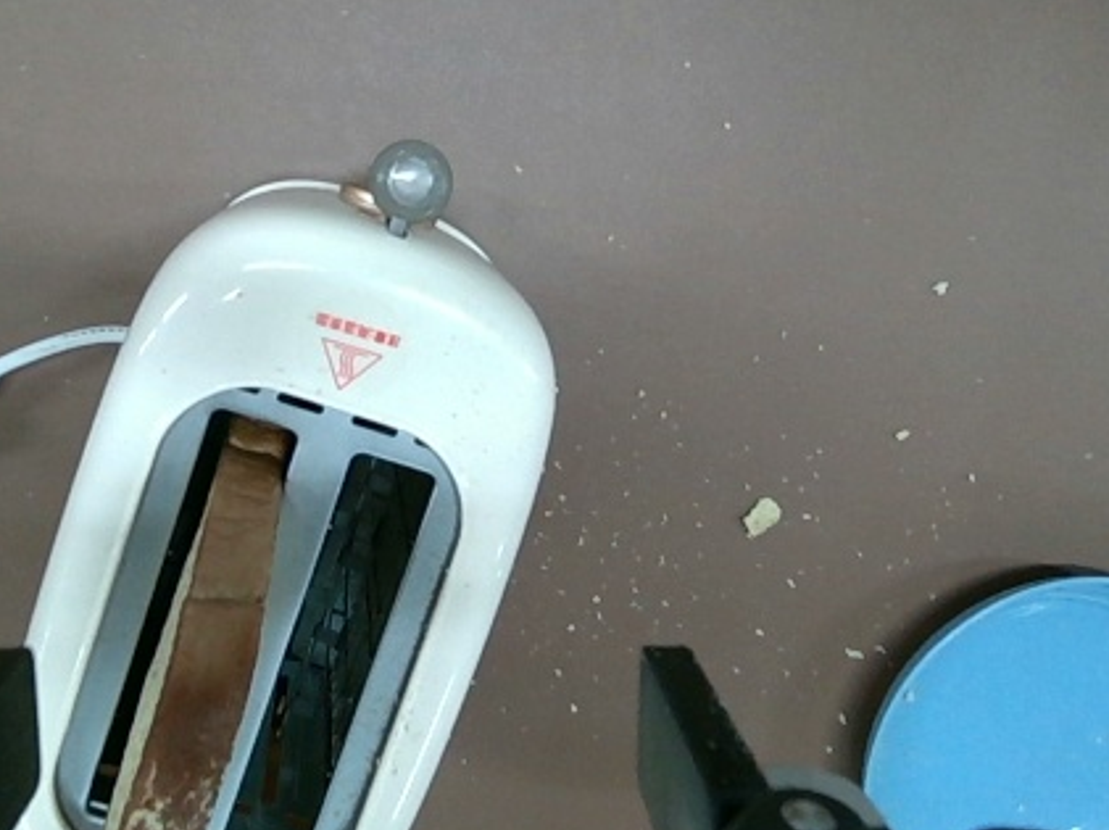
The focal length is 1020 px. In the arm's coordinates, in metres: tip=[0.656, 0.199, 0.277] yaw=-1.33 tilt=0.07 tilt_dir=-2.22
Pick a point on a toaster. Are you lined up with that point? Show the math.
Toaster: at (346, 351)
Spot straight below the gripper: (349, 441)
Gap right in the picture ≈ 0.000 m
Gap up in the picture ≈ 0.027 m
Picture right, in the arm's axes = (cos(yaw), sin(yaw)) = (cos(-1.33), sin(-1.33)) = (0.238, -0.971)
Picture up, in the arm's axes = (-sin(yaw), cos(yaw)) = (0.971, 0.238)
Move = gap right · picture right + gap up · picture up = 0.000 · (0.238, -0.971) + 0.027 · (0.971, 0.238) = (0.026, 0.006) m
Target = tip + move = (0.656, 0.199) + (0.026, 0.006) = (0.682, 0.205) m
Length of the move = √(0.026² + 0.006²) = 0.027 m
Lined up (within 0.02 m)? 0.027 ≥ 0.02, so no
